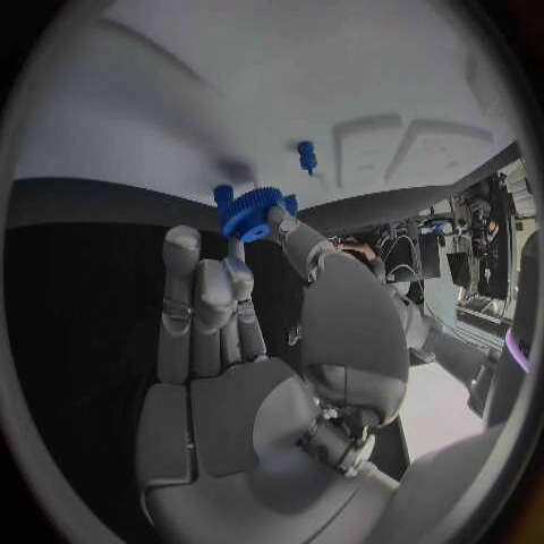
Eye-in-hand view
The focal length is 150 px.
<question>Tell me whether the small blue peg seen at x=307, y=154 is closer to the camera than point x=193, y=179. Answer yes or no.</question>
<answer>yes</answer>
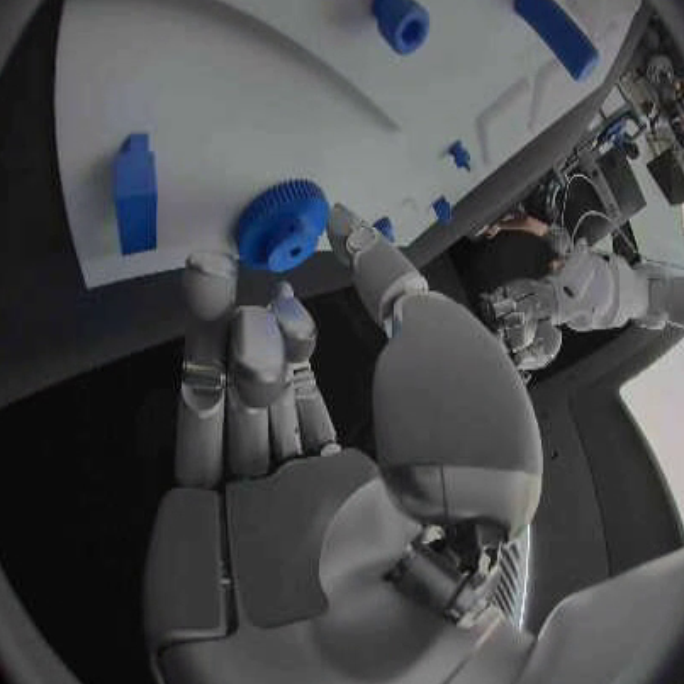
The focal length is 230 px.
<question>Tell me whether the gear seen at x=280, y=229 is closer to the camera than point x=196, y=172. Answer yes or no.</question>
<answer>no</answer>
